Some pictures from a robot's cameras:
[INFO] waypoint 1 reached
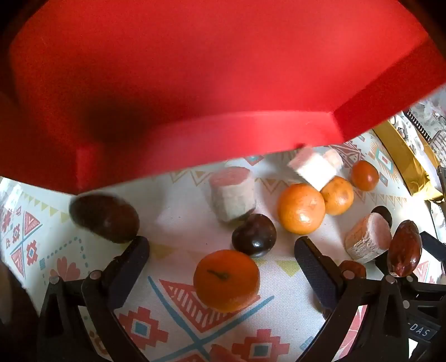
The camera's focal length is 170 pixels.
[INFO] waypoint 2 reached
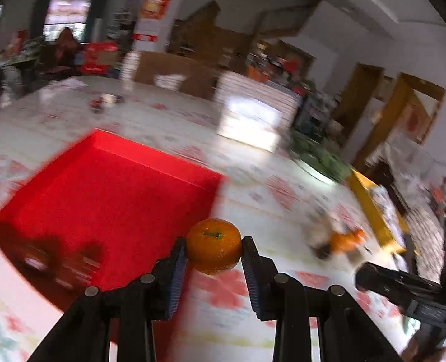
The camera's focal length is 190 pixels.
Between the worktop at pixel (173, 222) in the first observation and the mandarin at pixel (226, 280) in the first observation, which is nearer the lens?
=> the mandarin
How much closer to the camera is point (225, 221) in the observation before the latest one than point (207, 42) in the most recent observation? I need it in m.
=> 3.033 m
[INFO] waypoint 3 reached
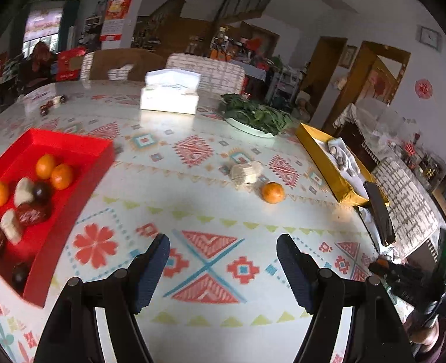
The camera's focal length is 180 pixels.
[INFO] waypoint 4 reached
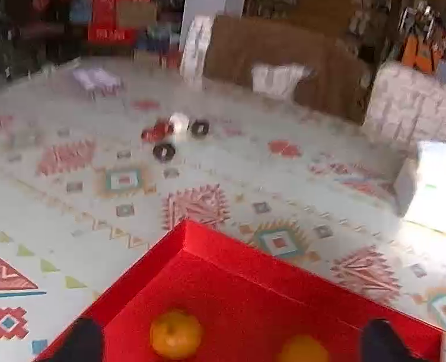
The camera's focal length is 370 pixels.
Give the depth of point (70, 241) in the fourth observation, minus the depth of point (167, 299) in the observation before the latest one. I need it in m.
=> 0.172 m
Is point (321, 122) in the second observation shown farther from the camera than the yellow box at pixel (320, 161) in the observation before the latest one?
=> yes
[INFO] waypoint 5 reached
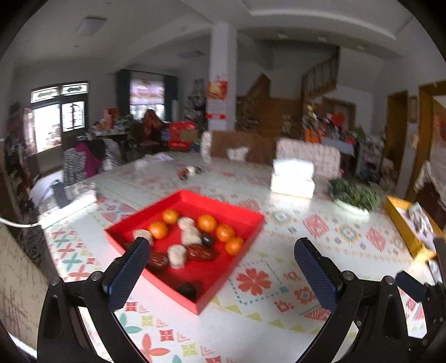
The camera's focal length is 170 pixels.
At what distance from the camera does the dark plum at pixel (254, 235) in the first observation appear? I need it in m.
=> 0.096 m
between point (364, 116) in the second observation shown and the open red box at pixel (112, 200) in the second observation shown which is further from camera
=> point (364, 116) in the second observation shown
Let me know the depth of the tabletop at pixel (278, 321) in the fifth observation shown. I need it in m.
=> 0.166 m
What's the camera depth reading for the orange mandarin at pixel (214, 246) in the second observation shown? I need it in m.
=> 0.103 m
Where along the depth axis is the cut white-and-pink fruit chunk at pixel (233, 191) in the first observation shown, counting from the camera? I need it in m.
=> 0.099 m
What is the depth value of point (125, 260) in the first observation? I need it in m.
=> 0.076 m
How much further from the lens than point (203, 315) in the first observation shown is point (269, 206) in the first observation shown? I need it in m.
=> 0.047 m
